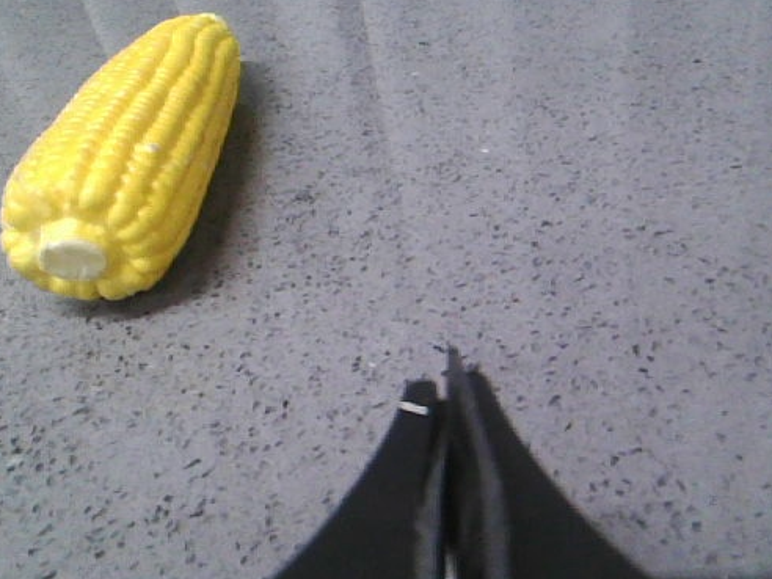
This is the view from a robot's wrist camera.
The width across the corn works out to 0.049m.
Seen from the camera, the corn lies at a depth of 0.209m.
